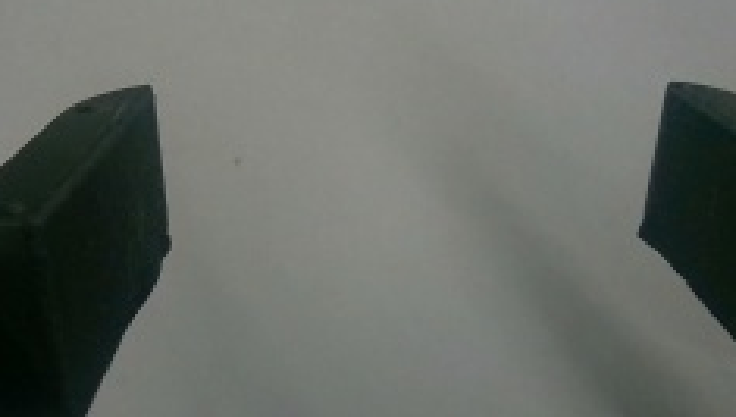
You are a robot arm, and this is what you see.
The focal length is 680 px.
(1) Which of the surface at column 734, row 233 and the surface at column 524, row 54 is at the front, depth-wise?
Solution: surface at column 734, row 233
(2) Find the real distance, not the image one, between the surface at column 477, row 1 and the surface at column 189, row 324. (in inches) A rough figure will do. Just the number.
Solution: 4
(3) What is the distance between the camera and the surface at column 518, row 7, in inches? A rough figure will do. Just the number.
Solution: 7
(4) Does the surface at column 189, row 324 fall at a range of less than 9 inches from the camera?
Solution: Yes
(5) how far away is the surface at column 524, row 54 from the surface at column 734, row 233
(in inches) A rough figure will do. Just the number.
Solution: 4
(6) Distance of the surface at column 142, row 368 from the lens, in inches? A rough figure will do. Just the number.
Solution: 7
